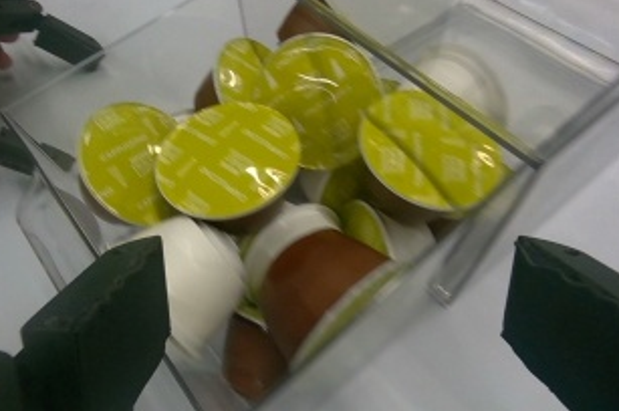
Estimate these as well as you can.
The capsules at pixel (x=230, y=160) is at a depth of 0.16 m.
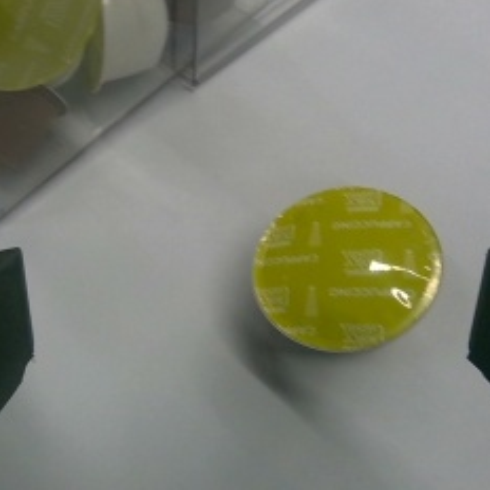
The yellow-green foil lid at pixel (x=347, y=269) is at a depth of 0.13 m.
